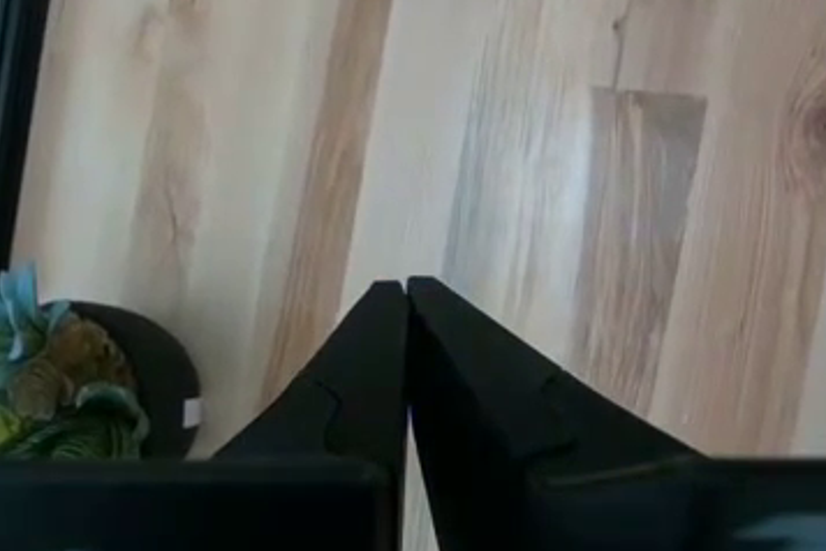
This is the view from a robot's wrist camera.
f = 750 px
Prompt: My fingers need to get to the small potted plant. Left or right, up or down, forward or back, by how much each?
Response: 11.1 cm to the left, then 11.7 cm down, then 15.1 cm forward

